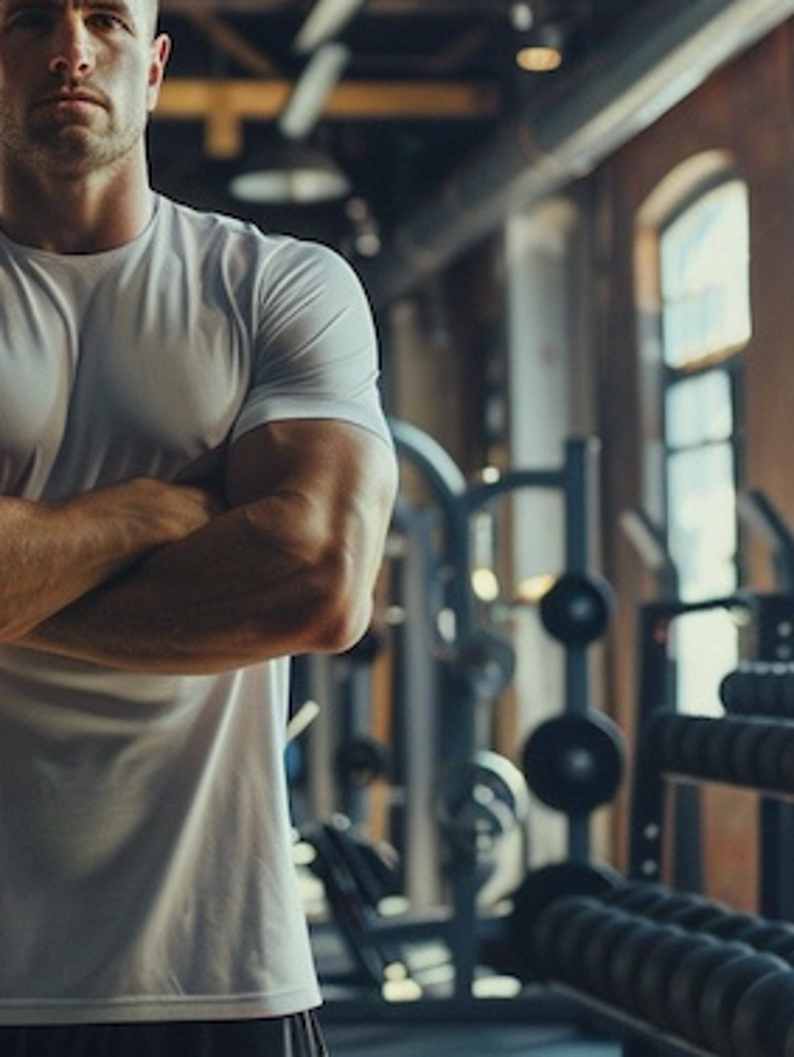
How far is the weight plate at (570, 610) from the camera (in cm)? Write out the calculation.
Endpoints: (574, 571), (574, 648)
Actual size: about 17.1 cm
Apparent size = 648 - 571 = 77 px
Focal length: about 2430 px
Distance = focal length * actual size / apparent size = 2430 * 17.1 / 77 = 539.6 cm
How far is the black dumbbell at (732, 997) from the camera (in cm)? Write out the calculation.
Endpoints: (761, 953), (717, 1056)
Actual size: about 16.8 cm
Apparent size = sqrt((761 - 717)^2 + (1056 - 953)^2) = 112 px
Distance = focal length * actual size / apparent size = 2430 * 16.8 / 112 = 364.5 cm
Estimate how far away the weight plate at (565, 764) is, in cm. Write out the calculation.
Endpoints: (571, 710), (571, 818)
Actual size: about 23.1 cm
Apparent size = 818 - 710 = 108 px
Distance = focal length * actual size / apparent size = 2430 * 23.1 / 108 = 519.8 cm
